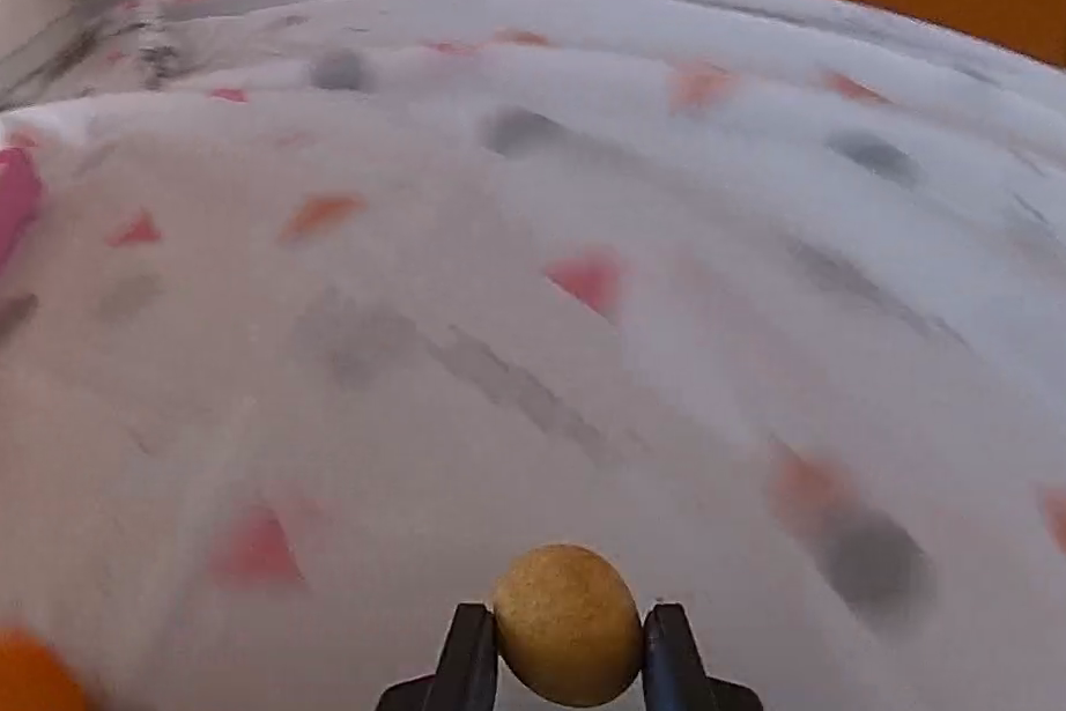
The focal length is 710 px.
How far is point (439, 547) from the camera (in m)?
0.161
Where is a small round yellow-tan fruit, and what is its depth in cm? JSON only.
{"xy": [568, 623], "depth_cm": 11.4}
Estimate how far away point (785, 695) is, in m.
0.139
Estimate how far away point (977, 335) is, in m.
0.201
